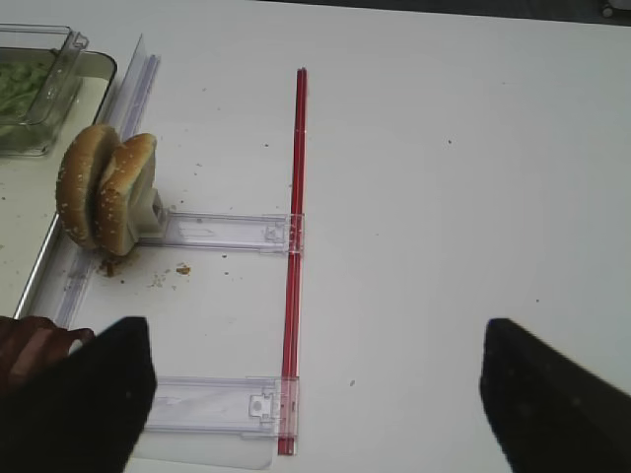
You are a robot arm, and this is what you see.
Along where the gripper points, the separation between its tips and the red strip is 0.254 metres.
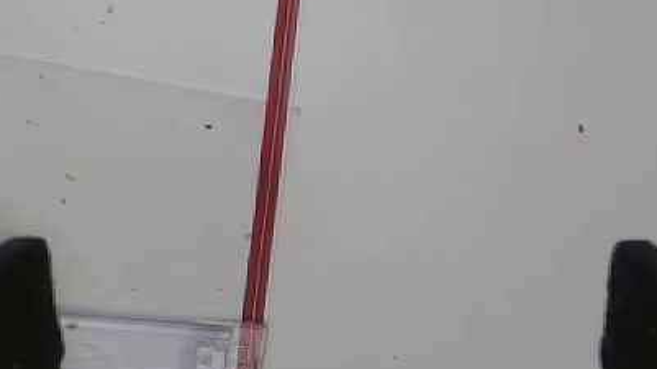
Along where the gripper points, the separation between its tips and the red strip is 0.240 metres.
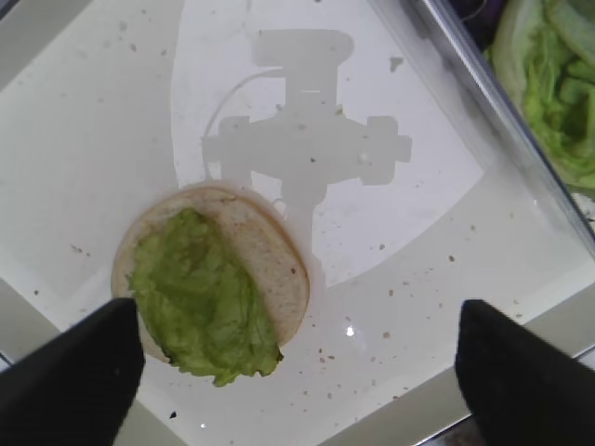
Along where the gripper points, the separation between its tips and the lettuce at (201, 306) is 0.069 metres.
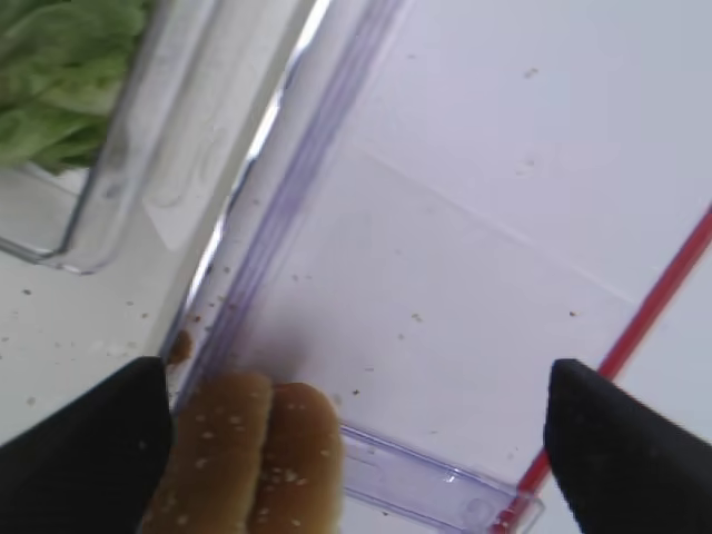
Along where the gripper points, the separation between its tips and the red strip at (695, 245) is 0.118 metres.
